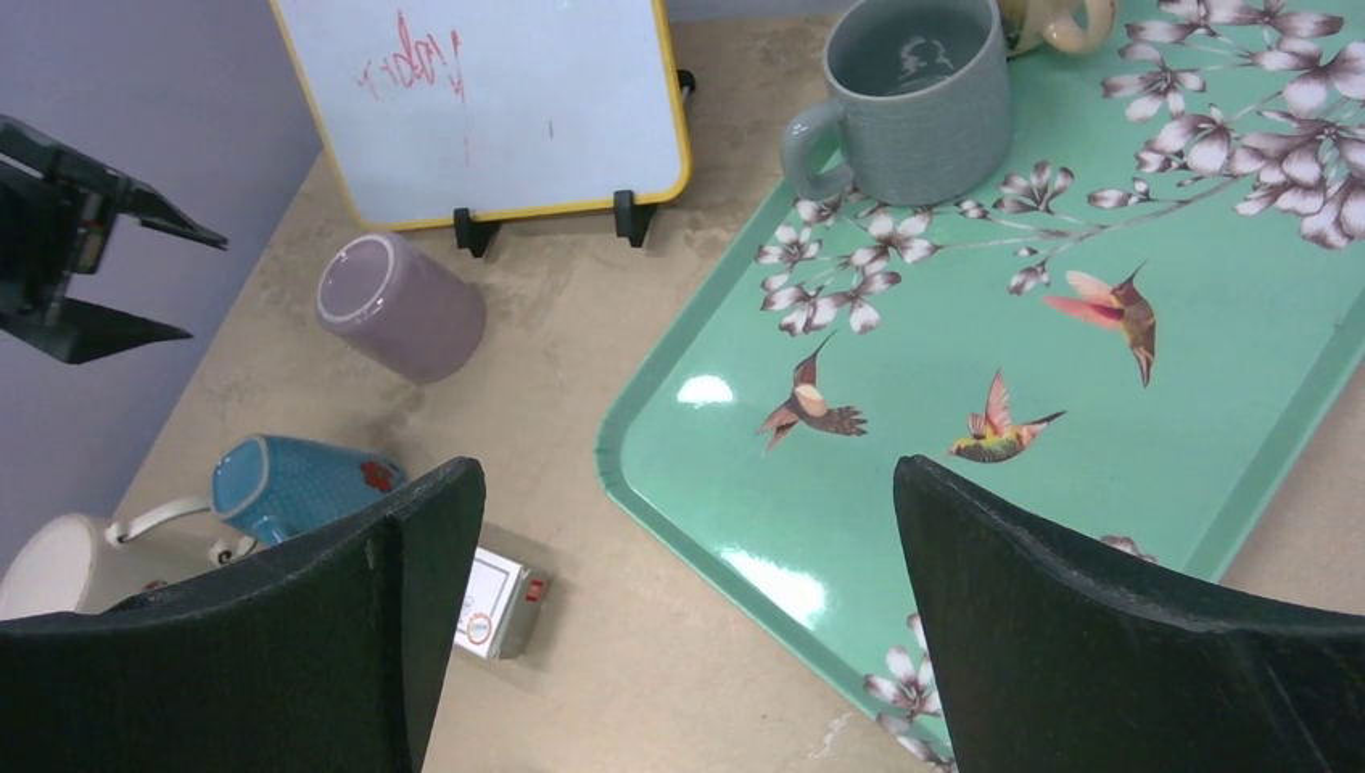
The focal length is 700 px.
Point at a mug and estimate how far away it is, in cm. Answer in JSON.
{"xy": [403, 303], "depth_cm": 47.4}
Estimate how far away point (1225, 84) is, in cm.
38.1
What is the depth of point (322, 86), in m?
0.56
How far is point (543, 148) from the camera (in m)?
0.49
